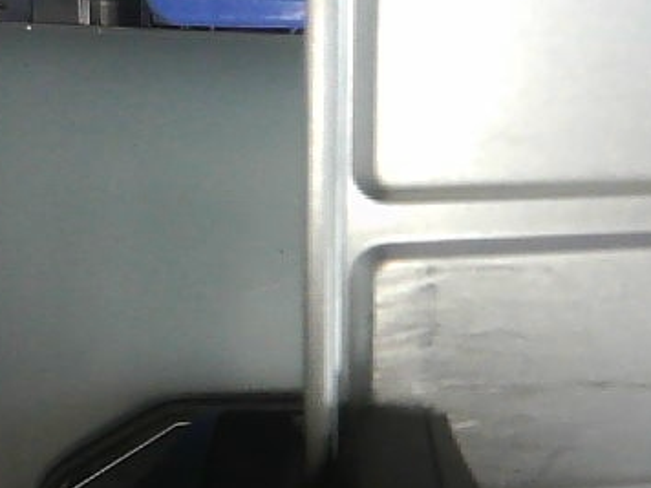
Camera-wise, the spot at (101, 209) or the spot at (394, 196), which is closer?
The spot at (394, 196), by the look of it.
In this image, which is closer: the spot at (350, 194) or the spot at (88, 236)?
That's the spot at (350, 194).
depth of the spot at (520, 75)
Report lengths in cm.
Roughly 13.1 centimeters.
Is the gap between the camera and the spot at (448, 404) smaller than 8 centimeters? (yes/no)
No.
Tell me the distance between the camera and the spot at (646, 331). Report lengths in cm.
It's 14.3 centimeters away.
